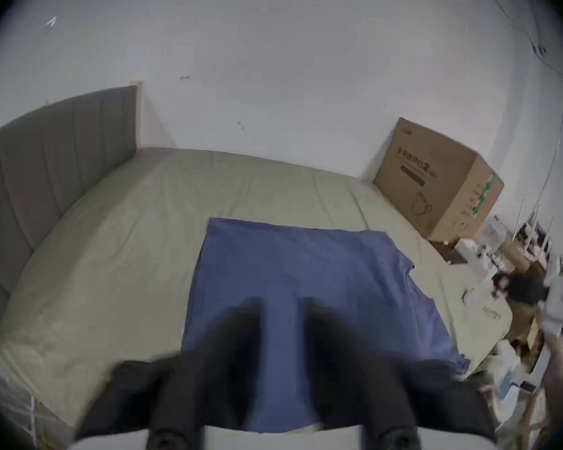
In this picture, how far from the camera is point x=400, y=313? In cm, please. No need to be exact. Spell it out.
Forty-one centimetres

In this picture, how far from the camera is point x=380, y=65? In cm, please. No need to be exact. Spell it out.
Seventy-four centimetres

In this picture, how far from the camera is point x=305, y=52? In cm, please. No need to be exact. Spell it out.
Seventy centimetres

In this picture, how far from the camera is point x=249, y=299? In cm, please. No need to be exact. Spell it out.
Thirty-seven centimetres

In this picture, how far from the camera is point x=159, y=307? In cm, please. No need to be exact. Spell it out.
Thirty centimetres

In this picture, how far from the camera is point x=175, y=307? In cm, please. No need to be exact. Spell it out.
Thirty-one centimetres

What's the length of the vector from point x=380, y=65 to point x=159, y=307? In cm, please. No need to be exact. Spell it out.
One hundred thirty-seven centimetres

